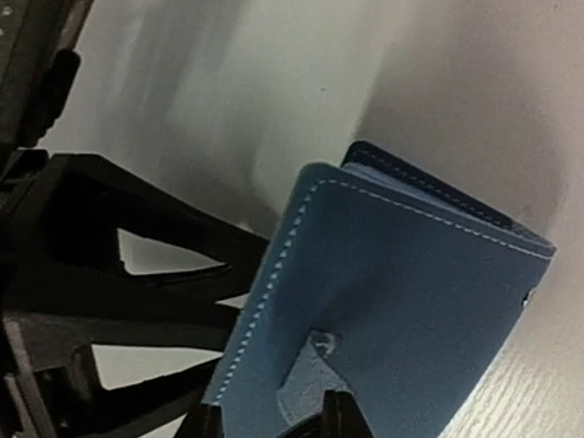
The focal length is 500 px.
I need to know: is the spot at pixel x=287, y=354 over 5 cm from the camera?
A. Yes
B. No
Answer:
A. Yes
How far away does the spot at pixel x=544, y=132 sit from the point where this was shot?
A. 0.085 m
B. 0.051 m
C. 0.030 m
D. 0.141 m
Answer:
D. 0.141 m
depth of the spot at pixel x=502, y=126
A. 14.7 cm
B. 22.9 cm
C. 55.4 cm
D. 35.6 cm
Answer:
A. 14.7 cm
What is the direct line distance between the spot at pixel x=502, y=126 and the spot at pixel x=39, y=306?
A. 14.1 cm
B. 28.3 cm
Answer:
A. 14.1 cm
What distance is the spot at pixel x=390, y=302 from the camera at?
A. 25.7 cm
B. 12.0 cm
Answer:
B. 12.0 cm
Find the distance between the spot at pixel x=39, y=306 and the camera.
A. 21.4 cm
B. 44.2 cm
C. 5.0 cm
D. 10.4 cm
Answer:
D. 10.4 cm
